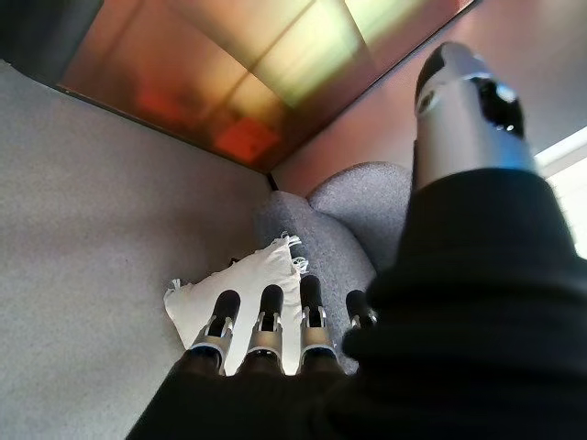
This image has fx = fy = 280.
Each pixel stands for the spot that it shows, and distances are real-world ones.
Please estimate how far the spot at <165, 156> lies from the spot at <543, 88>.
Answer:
about 59.5 inches
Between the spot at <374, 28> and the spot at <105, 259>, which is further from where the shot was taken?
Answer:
the spot at <374, 28>
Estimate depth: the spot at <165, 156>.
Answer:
about 44.0 inches
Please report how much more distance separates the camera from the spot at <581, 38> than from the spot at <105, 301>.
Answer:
about 14.3 inches
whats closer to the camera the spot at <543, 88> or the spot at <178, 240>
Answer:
the spot at <178, 240>
